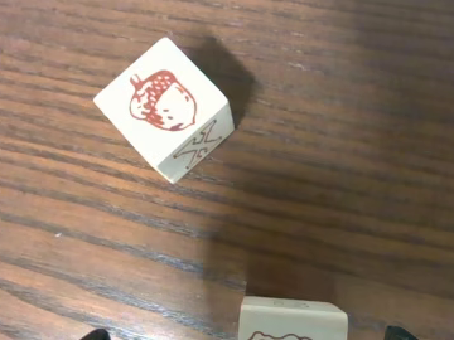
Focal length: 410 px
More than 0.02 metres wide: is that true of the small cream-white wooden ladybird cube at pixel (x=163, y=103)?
yep
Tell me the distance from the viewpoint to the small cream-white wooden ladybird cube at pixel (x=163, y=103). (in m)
Depth: 0.123 metres.
